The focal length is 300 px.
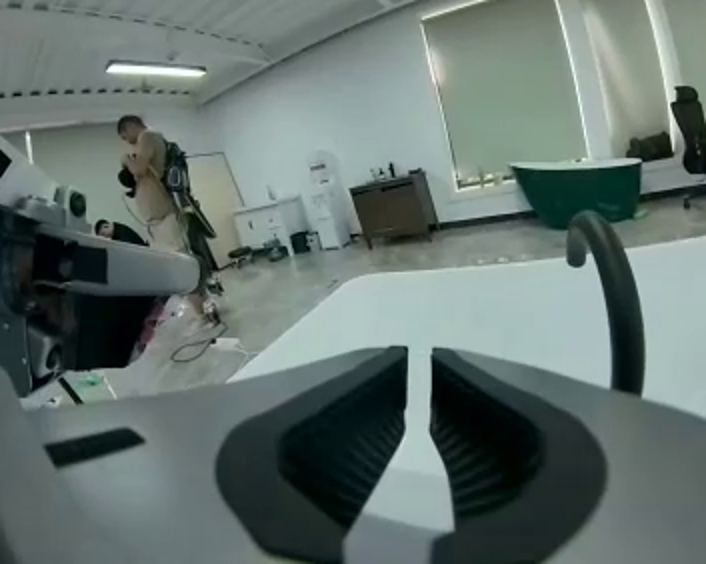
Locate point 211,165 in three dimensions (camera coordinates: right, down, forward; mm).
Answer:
(-2113, -1581, 4049)

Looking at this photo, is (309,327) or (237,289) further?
(237,289)

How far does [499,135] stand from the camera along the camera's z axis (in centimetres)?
248.3

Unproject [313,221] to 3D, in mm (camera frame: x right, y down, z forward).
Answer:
(-490, -713, 3593)

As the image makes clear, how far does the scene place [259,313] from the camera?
7.700 ft

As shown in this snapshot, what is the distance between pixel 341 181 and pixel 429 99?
1407 millimetres

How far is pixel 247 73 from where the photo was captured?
128.19 inches

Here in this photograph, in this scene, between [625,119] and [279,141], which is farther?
[279,141]

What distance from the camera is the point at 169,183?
76.26 inches

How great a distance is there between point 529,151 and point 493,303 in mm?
2497

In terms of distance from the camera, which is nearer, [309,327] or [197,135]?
[309,327]

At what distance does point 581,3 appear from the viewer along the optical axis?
1447 mm

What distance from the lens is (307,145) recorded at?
3456 millimetres

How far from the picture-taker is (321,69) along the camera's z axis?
2925 mm

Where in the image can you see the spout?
(617, 291)

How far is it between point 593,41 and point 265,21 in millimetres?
3274

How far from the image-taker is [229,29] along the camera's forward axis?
232.5 cm

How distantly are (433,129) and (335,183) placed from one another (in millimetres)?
1316
